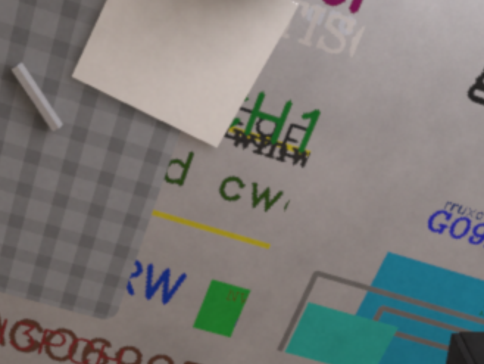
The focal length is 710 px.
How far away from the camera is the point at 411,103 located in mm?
409

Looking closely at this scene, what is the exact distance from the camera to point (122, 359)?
467 mm

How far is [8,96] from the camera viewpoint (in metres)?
0.388

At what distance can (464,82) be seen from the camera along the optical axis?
0.406 meters

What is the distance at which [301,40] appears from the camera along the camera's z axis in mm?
389

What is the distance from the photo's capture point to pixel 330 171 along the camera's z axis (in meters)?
0.422
